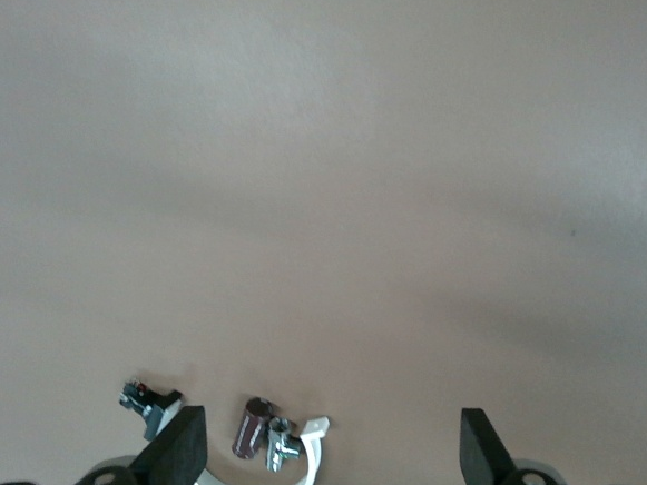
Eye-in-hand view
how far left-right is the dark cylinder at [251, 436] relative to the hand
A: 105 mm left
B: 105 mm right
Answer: A
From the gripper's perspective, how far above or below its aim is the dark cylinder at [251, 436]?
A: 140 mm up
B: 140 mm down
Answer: B
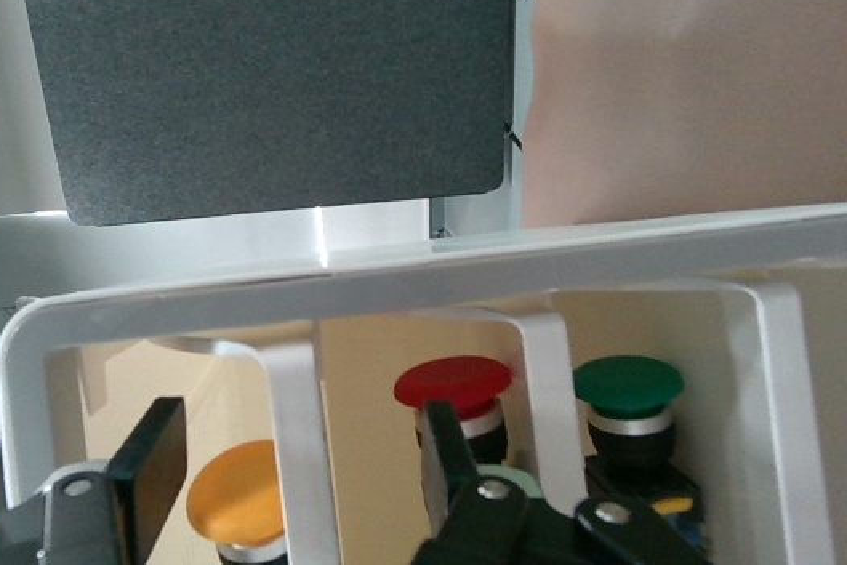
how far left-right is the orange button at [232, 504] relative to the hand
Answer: 19 mm left
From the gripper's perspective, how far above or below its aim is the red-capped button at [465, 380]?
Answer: 7 mm up
